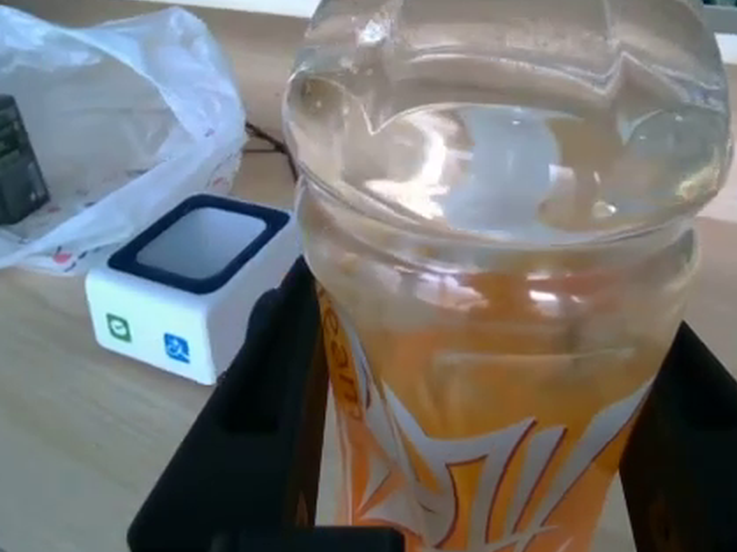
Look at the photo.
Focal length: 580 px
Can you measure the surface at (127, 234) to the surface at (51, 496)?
It comes to 0.241 m.
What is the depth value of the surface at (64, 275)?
It's roughly 0.498 m from the lens.
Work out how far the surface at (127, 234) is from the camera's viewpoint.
I'd estimate 0.502 m.
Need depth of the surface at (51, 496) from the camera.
0.318 m, roughly.
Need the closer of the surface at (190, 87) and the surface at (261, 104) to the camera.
The surface at (190, 87) is nearer.
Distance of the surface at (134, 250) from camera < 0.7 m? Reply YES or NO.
YES
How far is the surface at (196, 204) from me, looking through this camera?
The camera is 0.442 m from the surface at (196, 204).
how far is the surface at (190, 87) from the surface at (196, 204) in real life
Just about 0.160 m.
